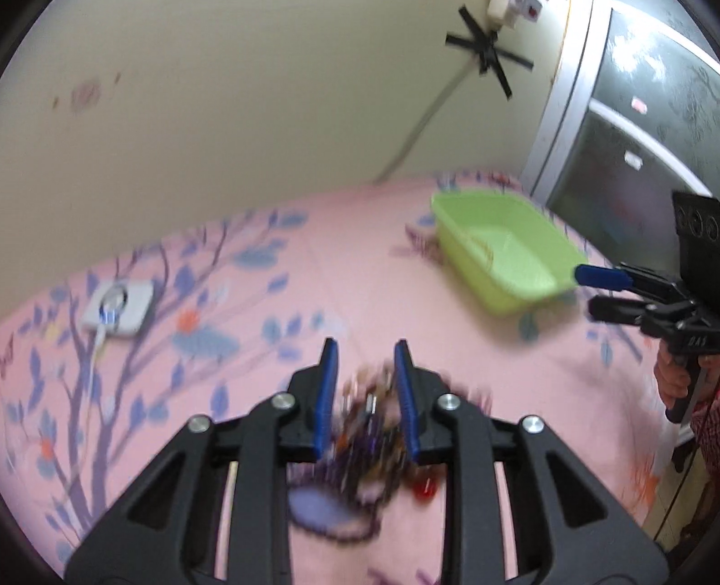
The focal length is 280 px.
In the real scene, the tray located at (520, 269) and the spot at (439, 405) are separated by 30.0 cm, point to point.
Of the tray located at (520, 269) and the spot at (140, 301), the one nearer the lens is the spot at (140, 301).
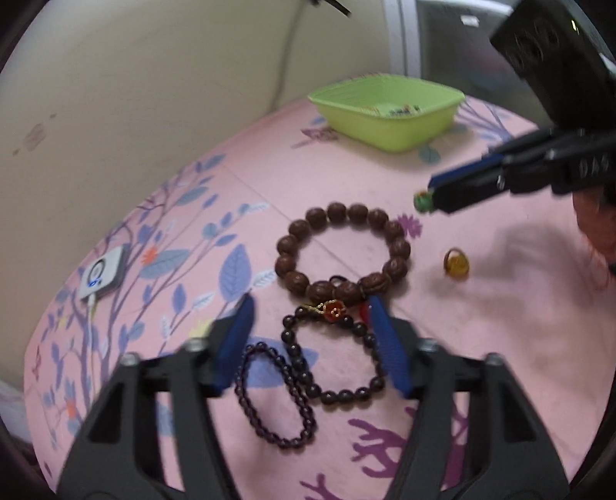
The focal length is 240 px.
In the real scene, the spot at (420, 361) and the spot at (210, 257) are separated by 18.5 cm, point to point.
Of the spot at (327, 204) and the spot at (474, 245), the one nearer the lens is the spot at (474, 245).
